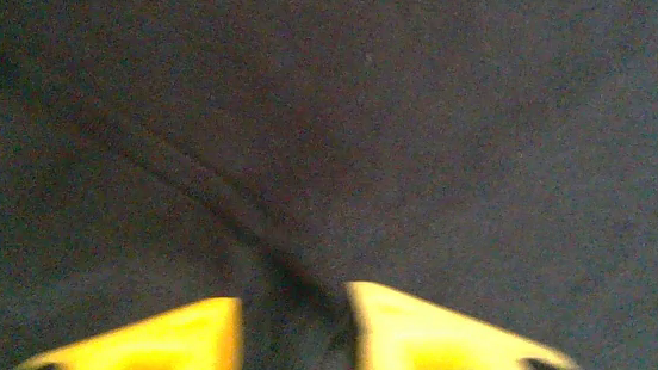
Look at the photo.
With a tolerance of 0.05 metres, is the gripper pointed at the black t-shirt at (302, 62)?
Yes.
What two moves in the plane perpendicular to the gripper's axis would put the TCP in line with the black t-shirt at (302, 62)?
0.003 metres to the right / 0.037 metres up.
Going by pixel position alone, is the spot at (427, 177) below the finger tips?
No.
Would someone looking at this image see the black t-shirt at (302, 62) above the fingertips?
Yes.
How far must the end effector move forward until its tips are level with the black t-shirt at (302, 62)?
0.043 metres.
